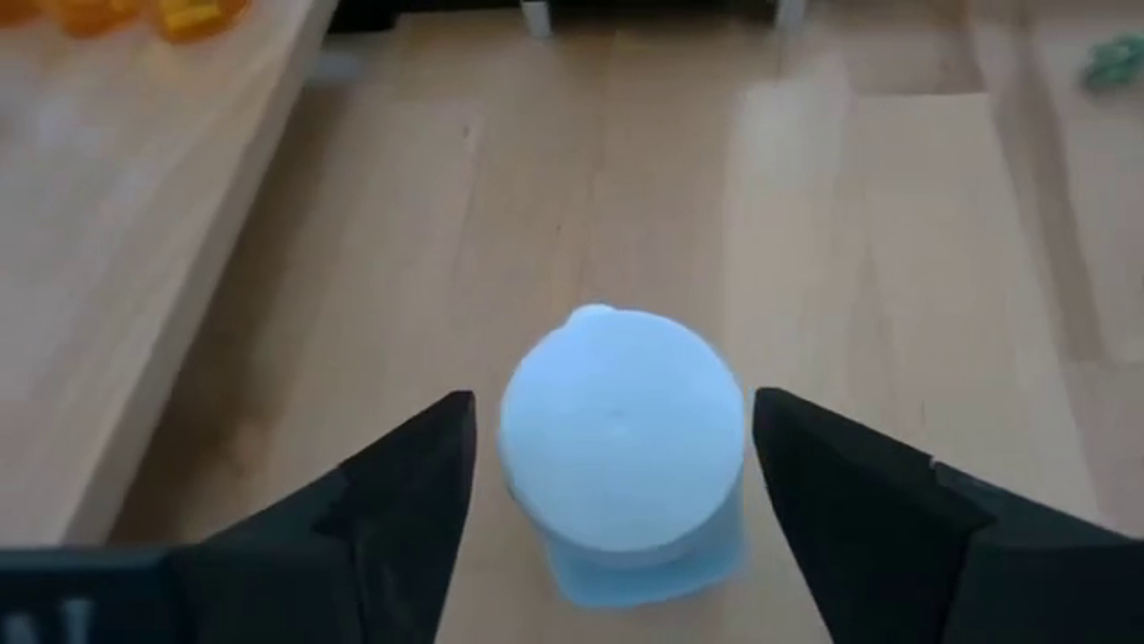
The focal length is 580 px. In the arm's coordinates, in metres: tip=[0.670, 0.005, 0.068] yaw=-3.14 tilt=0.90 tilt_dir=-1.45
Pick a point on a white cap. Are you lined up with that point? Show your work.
White cap: at (621, 449)
Spot straight below the gripper: (626, 414)
Error right in the picture ≈ 0.001 m
Error up in the picture ≈ -0.013 m
Picture right, in the arm's axes = (cos(yaw), sin(yaw)) = (cos(-3.14), sin(-3.14)) = (-1.000, -0.002)
Picture up, in the arm's axes = (-sin(yaw), cos(yaw)) = (0.002, -1.000)
Move = error right × picture right + error up × picture up = 0.001 × (-1.000, -0.002) + (-0.013) × (0.002, -1.000) = (-0.001, 0.013) m
Target = tip + move = (0.670, 0.005) + (-0.001, 0.013) = (0.669, 0.018) m
Length of the move = √((-0.001)² + 0.013²) = 0.013 m
Lined up (within 0.02 m)? 0.013 < 0.02, so yes
